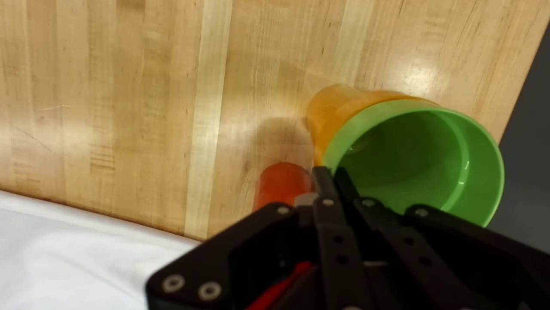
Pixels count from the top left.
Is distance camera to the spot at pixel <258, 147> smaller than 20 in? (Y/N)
Y
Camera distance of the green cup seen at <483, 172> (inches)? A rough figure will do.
~7 in
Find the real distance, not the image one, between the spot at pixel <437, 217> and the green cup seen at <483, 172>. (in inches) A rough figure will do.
~4 in
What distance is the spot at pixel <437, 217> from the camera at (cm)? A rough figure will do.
~12 cm
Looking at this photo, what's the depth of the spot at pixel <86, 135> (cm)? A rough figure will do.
~33 cm
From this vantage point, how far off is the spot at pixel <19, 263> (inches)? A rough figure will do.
~14 in
